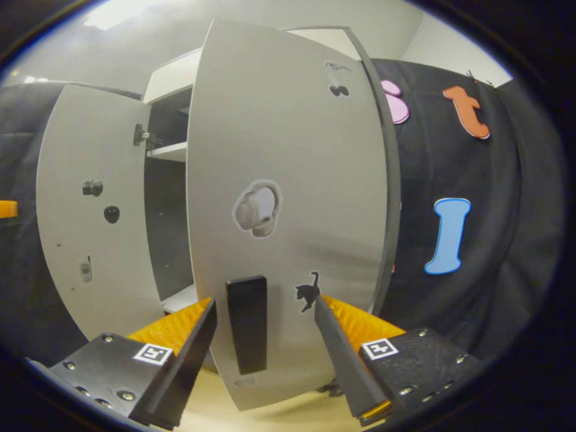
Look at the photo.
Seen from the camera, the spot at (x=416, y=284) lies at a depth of 60.9 cm.
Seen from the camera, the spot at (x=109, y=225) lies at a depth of 28.1 cm.
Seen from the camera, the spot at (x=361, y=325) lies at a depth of 9.8 cm.
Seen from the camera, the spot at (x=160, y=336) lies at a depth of 7.4 cm.
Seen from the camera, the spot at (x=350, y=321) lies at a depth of 10.6 cm.
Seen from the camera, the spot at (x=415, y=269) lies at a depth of 60.4 cm.
